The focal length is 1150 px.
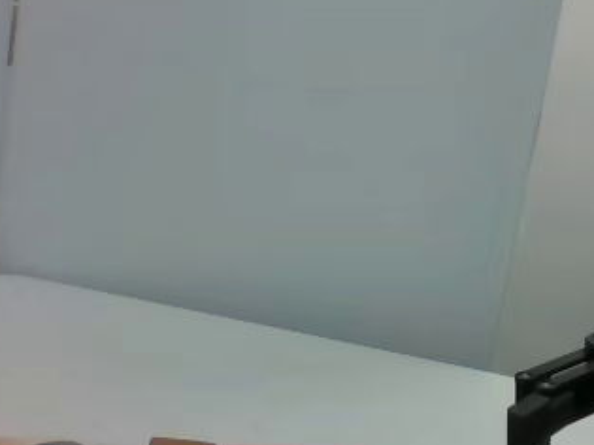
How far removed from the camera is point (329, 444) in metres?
0.62

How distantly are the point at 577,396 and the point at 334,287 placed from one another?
0.51 meters

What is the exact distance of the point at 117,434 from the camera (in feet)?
1.92

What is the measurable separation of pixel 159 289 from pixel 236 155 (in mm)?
123

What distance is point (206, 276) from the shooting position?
0.90 metres

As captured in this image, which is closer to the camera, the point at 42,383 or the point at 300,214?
the point at 42,383

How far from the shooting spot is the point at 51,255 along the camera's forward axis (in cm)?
90.9

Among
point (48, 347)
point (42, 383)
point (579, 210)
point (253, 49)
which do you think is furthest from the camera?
point (579, 210)

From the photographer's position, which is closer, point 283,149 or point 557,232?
point 283,149

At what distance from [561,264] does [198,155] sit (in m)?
1.07

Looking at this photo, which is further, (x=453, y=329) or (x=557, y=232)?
(x=557, y=232)

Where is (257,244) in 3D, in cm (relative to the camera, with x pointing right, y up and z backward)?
(-3.1, -1.7, -88.8)

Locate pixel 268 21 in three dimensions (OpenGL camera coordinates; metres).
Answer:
(-0.021, 0.150, -0.867)

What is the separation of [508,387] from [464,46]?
0.25 metres

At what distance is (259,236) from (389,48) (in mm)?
173

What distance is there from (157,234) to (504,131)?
27.7 cm

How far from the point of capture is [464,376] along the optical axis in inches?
32.04

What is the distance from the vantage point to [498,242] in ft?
2.84

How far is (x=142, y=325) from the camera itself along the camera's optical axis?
0.82m

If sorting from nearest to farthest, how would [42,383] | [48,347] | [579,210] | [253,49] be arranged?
[42,383]
[48,347]
[253,49]
[579,210]

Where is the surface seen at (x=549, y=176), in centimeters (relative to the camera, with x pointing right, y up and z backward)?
(39.7, 7.2, -181.4)

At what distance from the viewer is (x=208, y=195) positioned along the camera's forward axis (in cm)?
88.9

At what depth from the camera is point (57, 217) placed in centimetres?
90.5
